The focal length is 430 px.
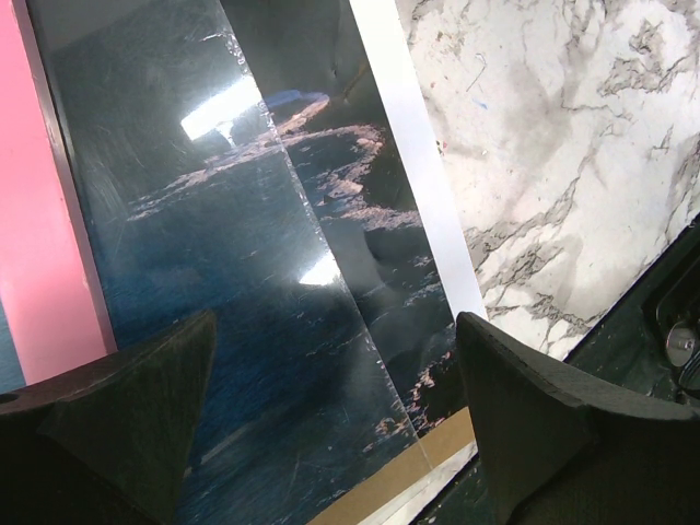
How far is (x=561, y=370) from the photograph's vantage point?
93mm

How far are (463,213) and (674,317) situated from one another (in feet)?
0.596

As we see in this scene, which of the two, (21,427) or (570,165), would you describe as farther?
(570,165)

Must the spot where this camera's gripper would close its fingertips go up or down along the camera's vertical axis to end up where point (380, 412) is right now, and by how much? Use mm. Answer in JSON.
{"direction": "down", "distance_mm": 44}

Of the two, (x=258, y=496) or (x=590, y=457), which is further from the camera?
(x=258, y=496)

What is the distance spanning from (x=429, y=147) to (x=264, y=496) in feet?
0.527

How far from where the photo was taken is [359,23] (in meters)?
0.174

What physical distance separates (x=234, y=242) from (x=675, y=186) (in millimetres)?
286

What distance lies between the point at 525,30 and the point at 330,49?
11.2 centimetres

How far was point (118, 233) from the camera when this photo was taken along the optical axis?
136mm

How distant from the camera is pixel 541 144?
225 mm

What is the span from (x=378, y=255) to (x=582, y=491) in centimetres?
12.4

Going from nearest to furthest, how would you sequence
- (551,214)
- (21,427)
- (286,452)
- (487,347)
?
(21,427), (487,347), (286,452), (551,214)

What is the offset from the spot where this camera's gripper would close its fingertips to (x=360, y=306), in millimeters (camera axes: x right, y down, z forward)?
(10, -3, 31)

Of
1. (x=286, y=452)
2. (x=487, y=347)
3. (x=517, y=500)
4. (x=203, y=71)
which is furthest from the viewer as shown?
(x=286, y=452)

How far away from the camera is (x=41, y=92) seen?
125mm

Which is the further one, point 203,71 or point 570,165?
point 570,165

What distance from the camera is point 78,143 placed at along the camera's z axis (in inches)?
5.09

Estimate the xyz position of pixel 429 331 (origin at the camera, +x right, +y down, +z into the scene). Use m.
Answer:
(0.034, 0.029, 0.196)

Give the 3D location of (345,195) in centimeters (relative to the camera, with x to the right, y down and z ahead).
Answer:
(-0.4, -3.0, 17.6)

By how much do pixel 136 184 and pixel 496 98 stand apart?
0.167 meters

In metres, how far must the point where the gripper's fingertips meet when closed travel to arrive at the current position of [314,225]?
0.042

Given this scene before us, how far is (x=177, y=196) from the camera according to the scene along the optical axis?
146 millimetres

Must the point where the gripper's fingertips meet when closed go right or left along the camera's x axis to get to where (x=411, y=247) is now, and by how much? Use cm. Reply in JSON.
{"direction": "right", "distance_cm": 3.2}

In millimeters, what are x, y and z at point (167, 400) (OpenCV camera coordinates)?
(-48, 35, 111)

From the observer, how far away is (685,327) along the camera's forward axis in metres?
0.281

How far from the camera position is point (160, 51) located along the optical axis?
14.1 cm
